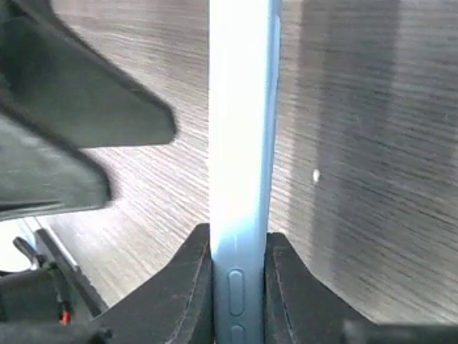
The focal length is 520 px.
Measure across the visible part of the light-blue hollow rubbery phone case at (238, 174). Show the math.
True size ≈ 1.3 cm
Edge pixels: (208, 174), (270, 175)
Size in the image = √((270 − 208)² + (175 − 174)²) = 62 px
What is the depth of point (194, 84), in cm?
25.4
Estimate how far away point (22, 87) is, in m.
0.205
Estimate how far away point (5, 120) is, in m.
0.158
